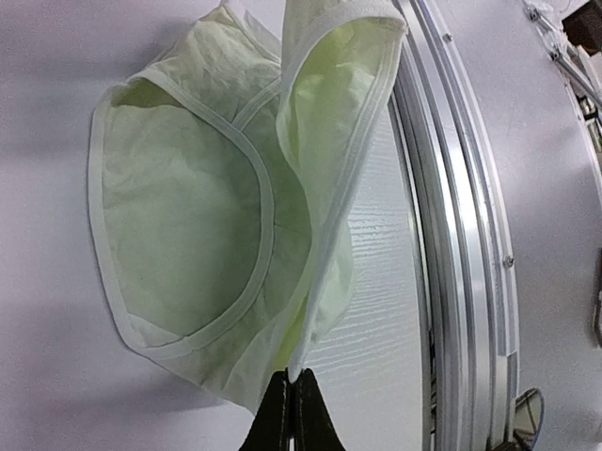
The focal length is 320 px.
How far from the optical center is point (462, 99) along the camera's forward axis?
10.53 inches

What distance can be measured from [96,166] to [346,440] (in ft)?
0.757

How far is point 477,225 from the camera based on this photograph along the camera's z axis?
0.241 m

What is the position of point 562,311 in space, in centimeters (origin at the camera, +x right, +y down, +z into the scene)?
(32.6, 11.0, 28.0)

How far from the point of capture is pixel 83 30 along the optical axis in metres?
0.168

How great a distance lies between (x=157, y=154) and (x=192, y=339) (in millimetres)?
106

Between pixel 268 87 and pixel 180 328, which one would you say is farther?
pixel 268 87

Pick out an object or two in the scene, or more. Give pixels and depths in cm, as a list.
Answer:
- metal rail (451, 236): 22.7 cm

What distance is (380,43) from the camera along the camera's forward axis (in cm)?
9.9

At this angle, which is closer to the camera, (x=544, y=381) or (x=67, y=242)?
(x=67, y=242)

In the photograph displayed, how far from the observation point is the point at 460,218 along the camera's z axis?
0.768 ft

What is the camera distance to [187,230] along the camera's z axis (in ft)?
0.558

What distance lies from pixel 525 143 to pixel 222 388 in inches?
15.64

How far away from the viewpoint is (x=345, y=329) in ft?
0.631

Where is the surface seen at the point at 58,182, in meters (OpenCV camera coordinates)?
(-0.133, -0.021, 0.149)

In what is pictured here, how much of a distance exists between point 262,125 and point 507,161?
0.256 metres

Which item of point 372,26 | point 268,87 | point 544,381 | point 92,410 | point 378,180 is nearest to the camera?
point 372,26

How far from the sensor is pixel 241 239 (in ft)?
0.586
